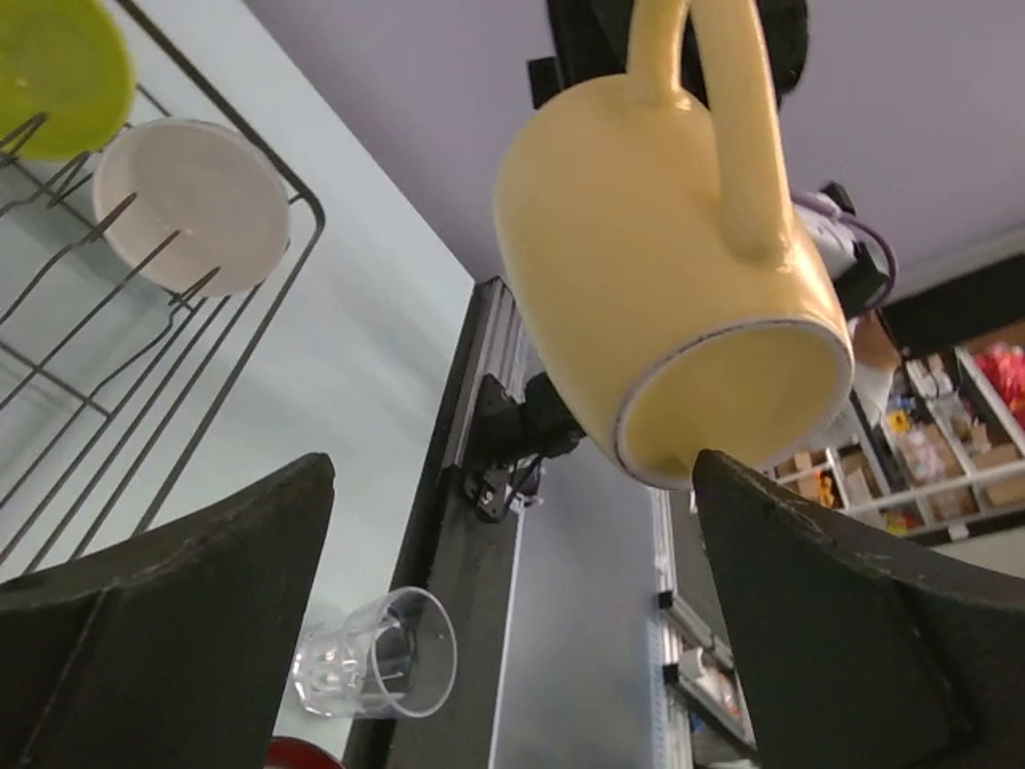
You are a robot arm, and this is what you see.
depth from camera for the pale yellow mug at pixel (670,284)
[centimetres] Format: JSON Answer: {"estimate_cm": 12.6}
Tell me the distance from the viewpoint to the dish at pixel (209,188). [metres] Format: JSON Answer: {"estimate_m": 0.414}
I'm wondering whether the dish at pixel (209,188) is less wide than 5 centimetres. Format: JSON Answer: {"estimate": false}
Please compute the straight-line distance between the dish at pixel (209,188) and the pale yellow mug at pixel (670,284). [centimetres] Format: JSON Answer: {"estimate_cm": 39.0}
